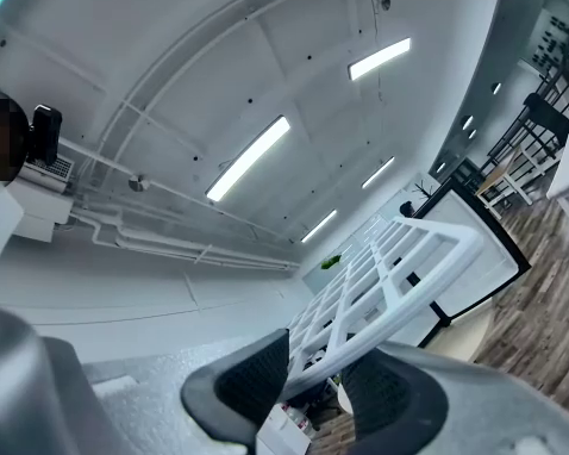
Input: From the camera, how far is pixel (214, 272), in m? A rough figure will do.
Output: around 3.25 metres
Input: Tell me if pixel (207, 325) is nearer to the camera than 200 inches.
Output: yes
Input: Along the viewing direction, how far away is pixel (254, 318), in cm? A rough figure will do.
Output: around 308 centimetres
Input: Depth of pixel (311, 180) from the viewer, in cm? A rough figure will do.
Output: around 434 centimetres
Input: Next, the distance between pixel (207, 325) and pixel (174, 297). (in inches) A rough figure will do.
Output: around 24 inches
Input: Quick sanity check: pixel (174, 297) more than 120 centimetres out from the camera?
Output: yes
